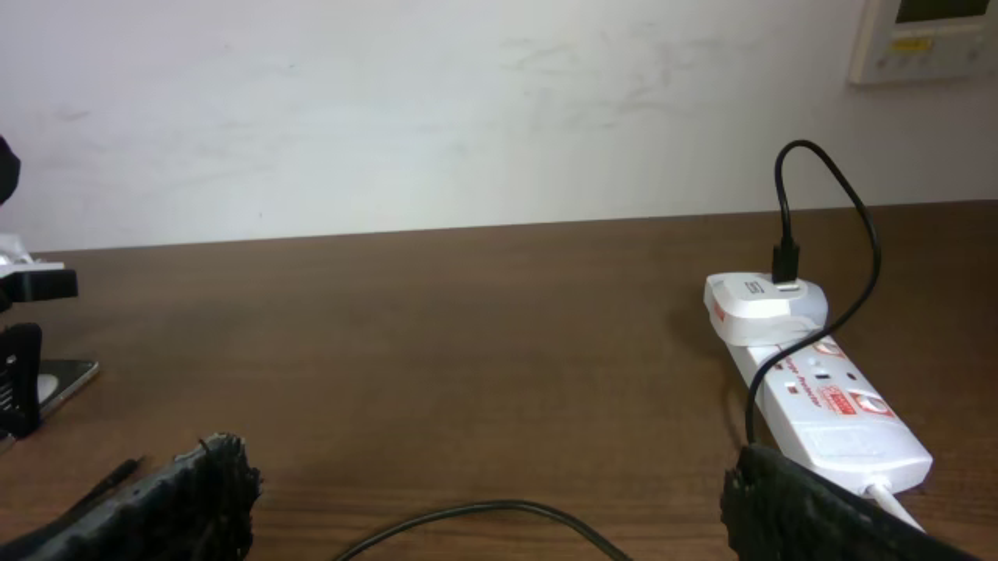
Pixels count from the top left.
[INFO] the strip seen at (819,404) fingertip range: 28.2cm
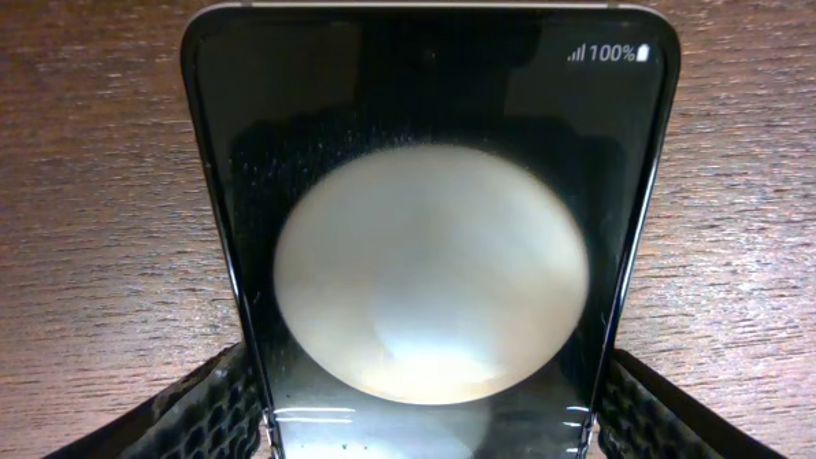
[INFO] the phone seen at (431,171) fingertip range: 4.8cm
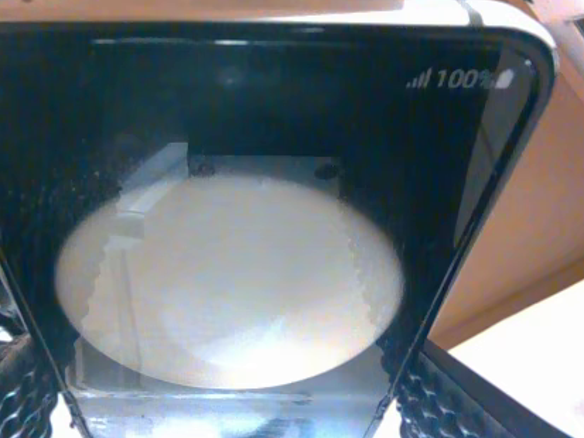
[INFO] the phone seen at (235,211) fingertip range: 4.3cm
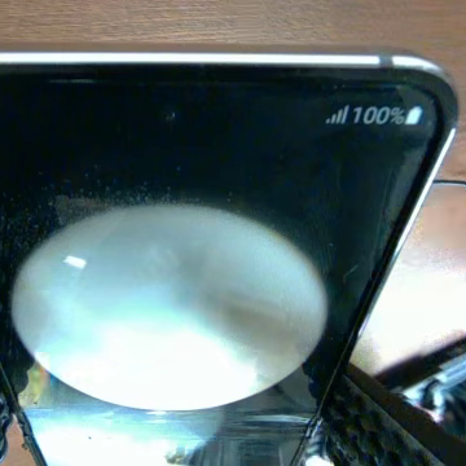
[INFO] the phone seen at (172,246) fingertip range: 4.3cm
